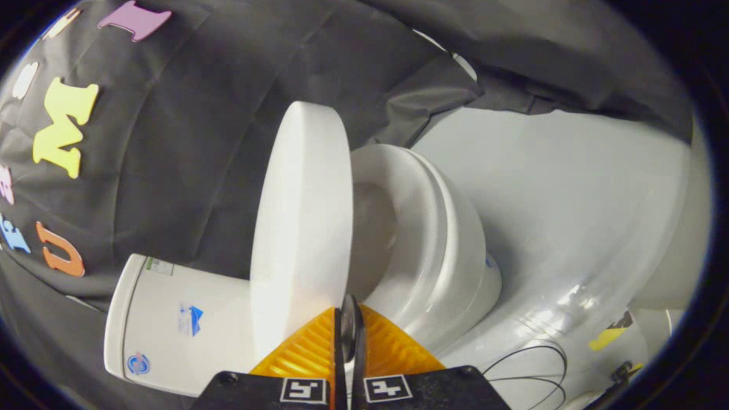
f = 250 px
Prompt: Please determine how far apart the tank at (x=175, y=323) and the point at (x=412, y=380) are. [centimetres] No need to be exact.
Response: Straight line: 51 centimetres.

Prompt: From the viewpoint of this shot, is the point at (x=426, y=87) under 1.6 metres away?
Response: Yes.

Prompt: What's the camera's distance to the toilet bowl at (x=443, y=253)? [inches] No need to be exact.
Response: That's 9 inches.

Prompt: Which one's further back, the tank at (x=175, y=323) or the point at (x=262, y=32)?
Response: The point at (x=262, y=32), by depth.

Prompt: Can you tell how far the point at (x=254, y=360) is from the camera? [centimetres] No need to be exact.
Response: That's 37 centimetres.

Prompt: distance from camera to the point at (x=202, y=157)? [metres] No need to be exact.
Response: Its depth is about 0.76 metres.

